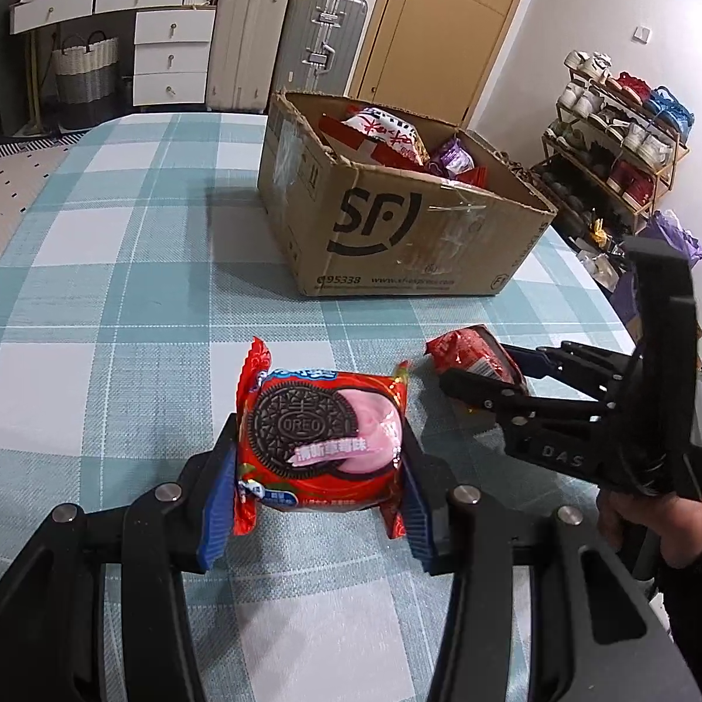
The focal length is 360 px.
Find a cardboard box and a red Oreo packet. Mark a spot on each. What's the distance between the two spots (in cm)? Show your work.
Cardboard box: at (355, 229), depth ≈ 18.7 cm
Red Oreo packet: at (319, 435), depth ≈ 9.3 cm
Offset across the image ≈ 8.4 cm
Depth offset = 18.7 - 9.3 = 9.4 cm
Distance = √(offset across the image² + depth offset²) = √(8.4² + 9.4²) = 12.6 cm
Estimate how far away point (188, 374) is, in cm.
18.4
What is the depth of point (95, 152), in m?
0.31
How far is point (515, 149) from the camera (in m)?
1.89
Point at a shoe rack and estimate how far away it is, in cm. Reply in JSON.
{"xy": [563, 115], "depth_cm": 128.9}
